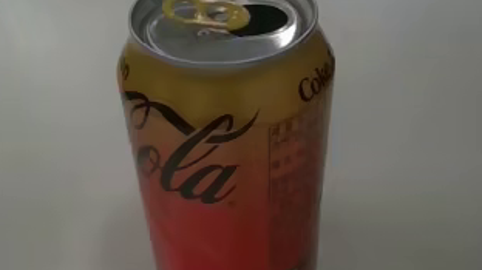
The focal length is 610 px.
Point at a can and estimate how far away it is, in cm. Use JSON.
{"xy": [234, 148], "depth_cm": 16.9}
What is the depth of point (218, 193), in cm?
18.1
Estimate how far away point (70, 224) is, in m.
0.28
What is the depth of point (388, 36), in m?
0.38
